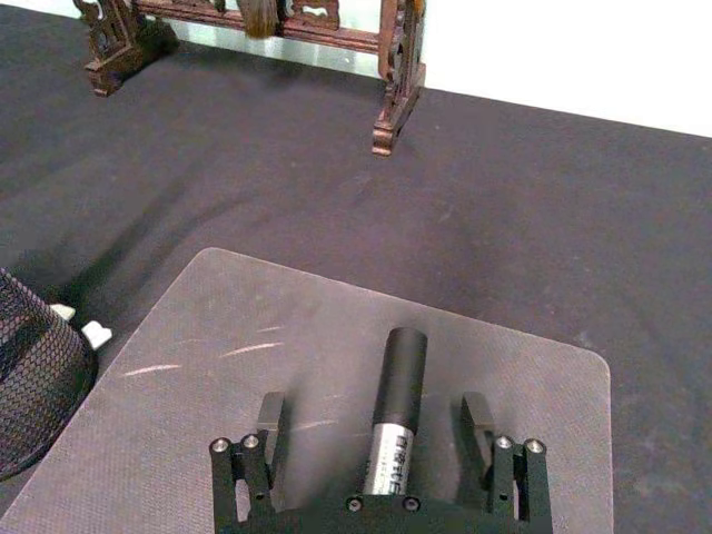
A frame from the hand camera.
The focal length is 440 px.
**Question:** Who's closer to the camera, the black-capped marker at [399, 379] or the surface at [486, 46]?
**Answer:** Between the black-capped marker at [399, 379] and the surface at [486, 46], the one that comes first in depth is the black-capped marker at [399, 379].

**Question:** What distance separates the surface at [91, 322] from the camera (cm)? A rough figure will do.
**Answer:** Seen from the camera, the surface at [91, 322] lies at a depth of 23 cm.

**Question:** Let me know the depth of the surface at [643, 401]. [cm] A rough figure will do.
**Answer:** The surface at [643, 401] appears at a camera distance of 20 cm.

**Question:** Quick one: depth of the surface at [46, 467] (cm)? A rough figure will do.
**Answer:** The distance between the lens and the surface at [46, 467] is 18 cm.

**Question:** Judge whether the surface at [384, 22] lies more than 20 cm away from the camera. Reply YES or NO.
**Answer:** YES

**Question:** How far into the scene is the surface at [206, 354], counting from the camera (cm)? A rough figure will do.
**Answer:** The z-distance from the camera to the surface at [206, 354] is 22 cm.

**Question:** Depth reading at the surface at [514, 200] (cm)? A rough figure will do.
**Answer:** The distance from the camera to the surface at [514, 200] is 28 cm.

